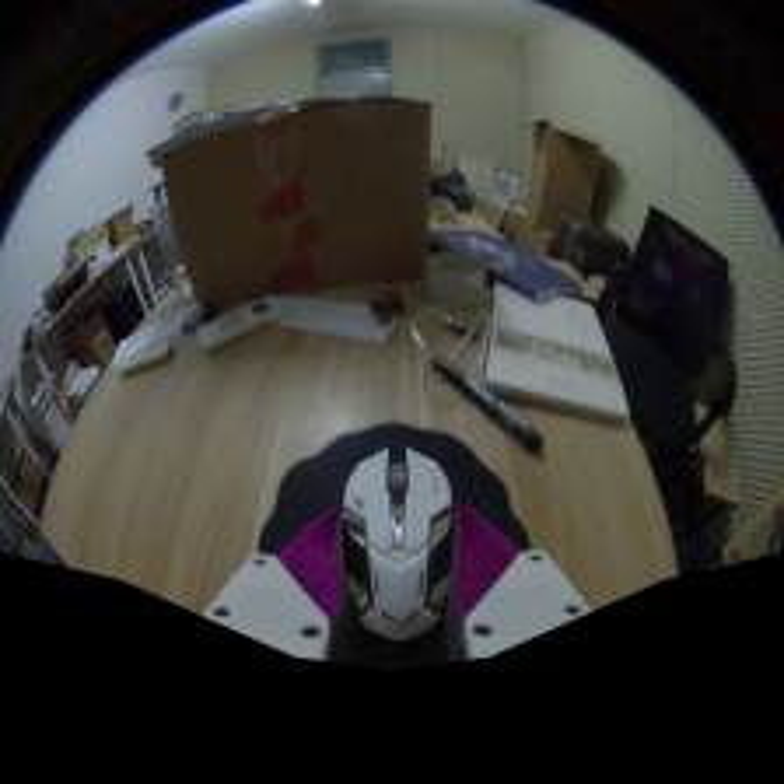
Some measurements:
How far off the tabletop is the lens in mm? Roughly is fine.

224

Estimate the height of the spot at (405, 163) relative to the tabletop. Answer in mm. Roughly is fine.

200

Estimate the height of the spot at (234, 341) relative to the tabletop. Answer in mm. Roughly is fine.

0

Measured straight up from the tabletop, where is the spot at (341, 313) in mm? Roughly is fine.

0

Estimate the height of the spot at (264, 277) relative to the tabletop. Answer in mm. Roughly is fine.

39

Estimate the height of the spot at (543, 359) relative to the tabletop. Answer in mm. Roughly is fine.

16

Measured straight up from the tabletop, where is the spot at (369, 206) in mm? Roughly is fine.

134

